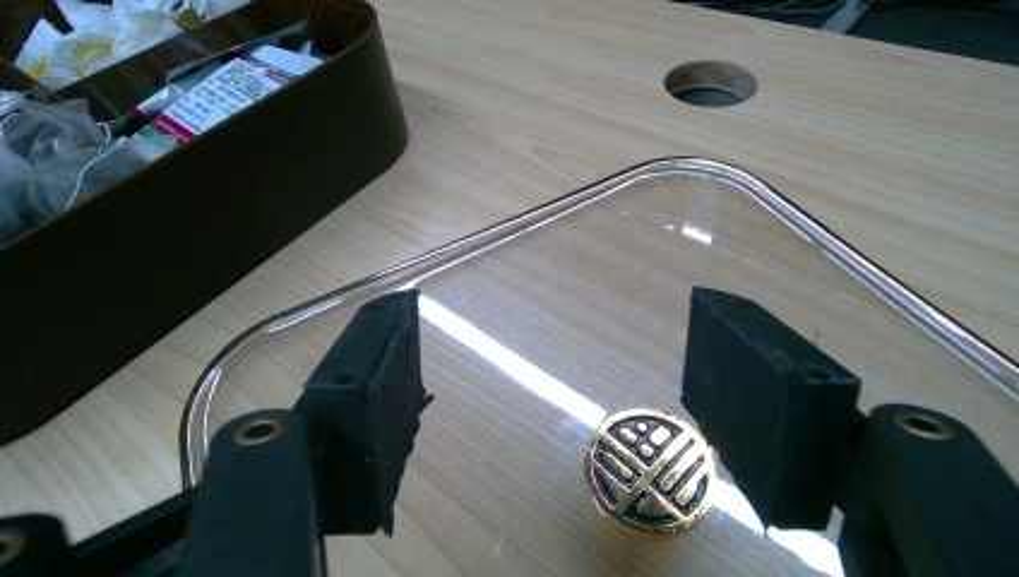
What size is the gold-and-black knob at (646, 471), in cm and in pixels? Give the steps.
True span ≈ 3.2 cm
Edge pixels: (587, 471), (714, 471)
Apparent span = 714 − 587 = 127 px
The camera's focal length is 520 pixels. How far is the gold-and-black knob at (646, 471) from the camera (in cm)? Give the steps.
Distance from the camera = focal length × true span / apparent span = 520 × 3.2 / 127 = 13.1 cm
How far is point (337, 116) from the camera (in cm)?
23.1
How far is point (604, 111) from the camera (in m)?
0.28
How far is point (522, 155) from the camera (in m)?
0.27
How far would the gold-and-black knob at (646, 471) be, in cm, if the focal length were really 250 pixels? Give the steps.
Distance from the camera = focal length × true span / apparent span = 250 × 3.2 / 127 = 6.3 cm
